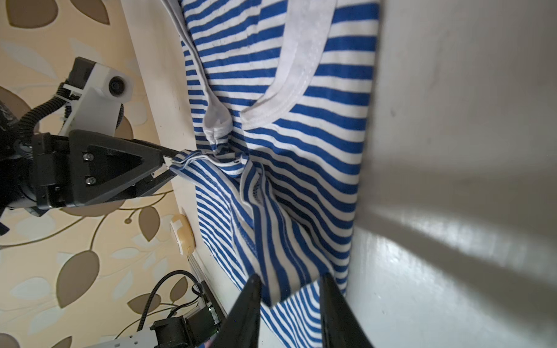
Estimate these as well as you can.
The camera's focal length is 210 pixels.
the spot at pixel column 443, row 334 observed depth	8.8 cm.
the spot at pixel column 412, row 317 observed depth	9.8 cm.
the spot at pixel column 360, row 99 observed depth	8.1 cm.
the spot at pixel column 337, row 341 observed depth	6.2 cm.
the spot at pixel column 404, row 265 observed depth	9.3 cm.
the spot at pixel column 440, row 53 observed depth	6.1 cm.
